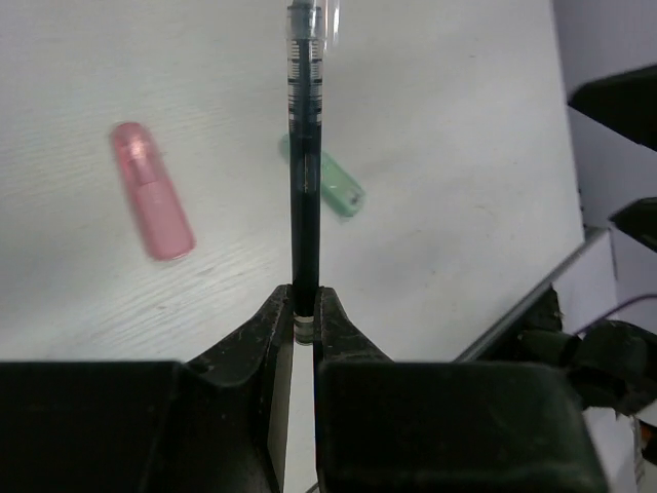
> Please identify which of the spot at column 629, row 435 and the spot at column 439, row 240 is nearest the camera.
The spot at column 439, row 240.
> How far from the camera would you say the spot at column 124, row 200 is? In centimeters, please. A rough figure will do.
24 cm.
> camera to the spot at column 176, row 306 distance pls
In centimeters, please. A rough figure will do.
27 cm.
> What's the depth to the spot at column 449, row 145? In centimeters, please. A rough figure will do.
42 cm.
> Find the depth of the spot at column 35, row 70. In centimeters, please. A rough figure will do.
21 cm.
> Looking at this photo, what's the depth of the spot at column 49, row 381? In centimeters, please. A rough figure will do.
3 cm.
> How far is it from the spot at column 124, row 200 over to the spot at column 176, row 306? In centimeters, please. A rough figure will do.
7 cm.
